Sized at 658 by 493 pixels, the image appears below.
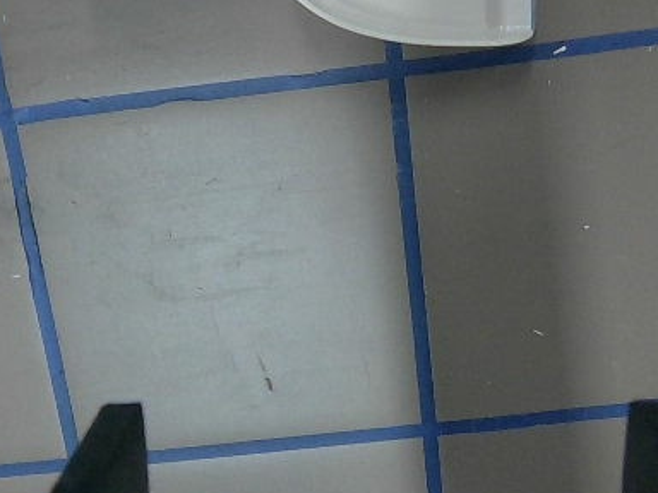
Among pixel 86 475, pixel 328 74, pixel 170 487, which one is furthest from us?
pixel 170 487

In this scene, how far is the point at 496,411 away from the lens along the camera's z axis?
0.53 m

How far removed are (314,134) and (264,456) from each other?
21.9 centimetres

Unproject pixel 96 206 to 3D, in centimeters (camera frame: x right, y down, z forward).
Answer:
(-14.5, -2.5, 50.0)

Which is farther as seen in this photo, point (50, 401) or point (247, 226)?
point (50, 401)

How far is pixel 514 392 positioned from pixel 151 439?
0.796 ft

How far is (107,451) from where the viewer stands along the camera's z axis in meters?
0.12

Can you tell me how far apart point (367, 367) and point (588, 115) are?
0.21 m

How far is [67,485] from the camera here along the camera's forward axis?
11.3 cm

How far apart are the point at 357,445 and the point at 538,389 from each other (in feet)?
0.41

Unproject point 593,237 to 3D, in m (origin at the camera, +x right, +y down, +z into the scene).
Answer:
(0.165, -0.006, 0.499)

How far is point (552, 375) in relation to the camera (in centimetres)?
52.4

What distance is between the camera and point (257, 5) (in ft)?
1.53

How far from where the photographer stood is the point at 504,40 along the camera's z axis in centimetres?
45.0

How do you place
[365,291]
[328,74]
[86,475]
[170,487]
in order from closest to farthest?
[86,475] < [328,74] < [365,291] < [170,487]

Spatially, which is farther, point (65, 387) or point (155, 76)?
point (65, 387)

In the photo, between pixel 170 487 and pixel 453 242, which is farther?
pixel 170 487

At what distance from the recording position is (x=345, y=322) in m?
0.52

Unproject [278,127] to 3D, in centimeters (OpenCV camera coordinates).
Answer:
(-3.1, -7.3, 48.5)

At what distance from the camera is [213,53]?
1.556 feet

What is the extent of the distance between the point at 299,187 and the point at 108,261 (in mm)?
130

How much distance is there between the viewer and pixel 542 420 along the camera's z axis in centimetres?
53.2

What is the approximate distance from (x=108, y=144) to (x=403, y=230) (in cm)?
18.9
